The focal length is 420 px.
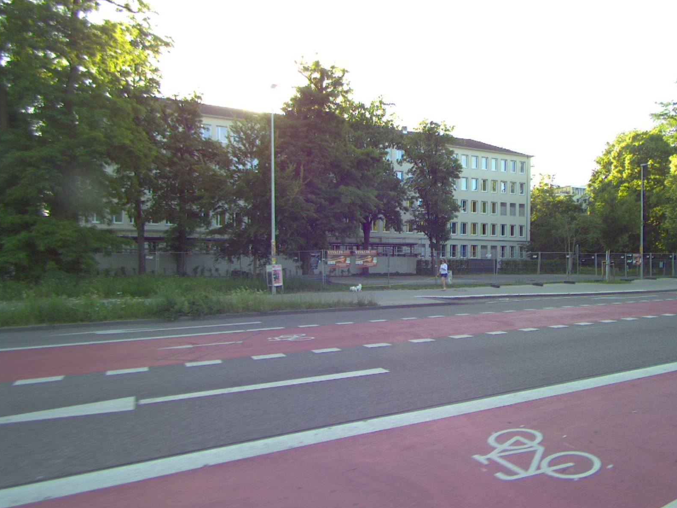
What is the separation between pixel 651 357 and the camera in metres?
6.12

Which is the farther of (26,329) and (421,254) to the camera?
(421,254)

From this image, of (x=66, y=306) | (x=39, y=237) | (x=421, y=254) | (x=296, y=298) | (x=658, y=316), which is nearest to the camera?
(x=658, y=316)

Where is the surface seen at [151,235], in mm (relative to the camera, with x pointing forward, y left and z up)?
(39425, 17089, 1664)

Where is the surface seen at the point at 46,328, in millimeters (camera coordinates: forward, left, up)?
(10171, 6810, -1683)

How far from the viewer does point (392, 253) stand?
57.8m

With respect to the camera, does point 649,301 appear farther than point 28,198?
No

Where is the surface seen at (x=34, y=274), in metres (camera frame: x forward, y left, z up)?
(17.04, 11.87, -0.78)

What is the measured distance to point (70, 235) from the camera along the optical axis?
1674 centimetres

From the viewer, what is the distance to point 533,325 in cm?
938

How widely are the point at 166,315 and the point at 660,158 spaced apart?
197 ft

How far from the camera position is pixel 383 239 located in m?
46.6

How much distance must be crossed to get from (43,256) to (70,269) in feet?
3.38

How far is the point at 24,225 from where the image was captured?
1924 centimetres

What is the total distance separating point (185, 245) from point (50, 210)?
2013 centimetres

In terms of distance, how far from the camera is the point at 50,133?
1768 centimetres

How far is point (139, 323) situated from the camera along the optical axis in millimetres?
10880

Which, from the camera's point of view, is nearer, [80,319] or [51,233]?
[80,319]

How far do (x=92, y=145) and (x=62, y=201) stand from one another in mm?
4154

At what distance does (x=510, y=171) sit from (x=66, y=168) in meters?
60.1

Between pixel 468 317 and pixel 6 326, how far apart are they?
11.4 m

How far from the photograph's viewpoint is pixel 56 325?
10.7m

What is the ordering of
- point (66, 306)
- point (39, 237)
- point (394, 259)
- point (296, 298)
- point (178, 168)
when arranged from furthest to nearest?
point (394, 259)
point (178, 168)
point (39, 237)
point (296, 298)
point (66, 306)
